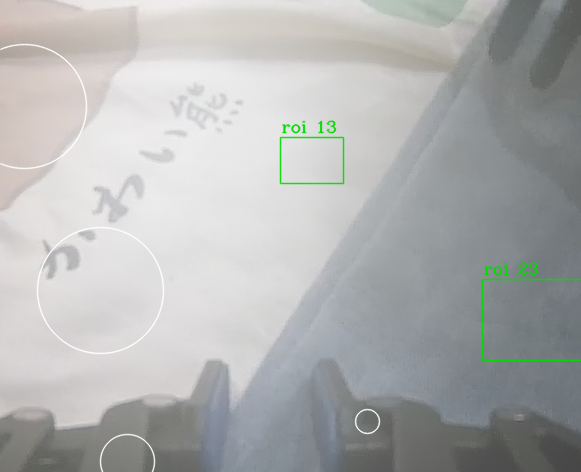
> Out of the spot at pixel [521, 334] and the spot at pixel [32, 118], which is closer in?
spot at pixel [521, 334]
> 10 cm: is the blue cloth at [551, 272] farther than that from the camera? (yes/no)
yes
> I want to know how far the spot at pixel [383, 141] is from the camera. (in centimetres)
21.7
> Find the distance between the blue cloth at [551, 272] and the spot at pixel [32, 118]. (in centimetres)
20.0
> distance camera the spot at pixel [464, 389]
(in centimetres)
16.8
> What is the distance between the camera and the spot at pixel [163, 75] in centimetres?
22.3
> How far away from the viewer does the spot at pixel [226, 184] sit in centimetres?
20.4
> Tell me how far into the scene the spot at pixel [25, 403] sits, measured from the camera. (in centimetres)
15.9
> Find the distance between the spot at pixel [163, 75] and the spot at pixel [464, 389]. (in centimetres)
16.0
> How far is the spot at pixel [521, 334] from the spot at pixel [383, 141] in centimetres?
8.6
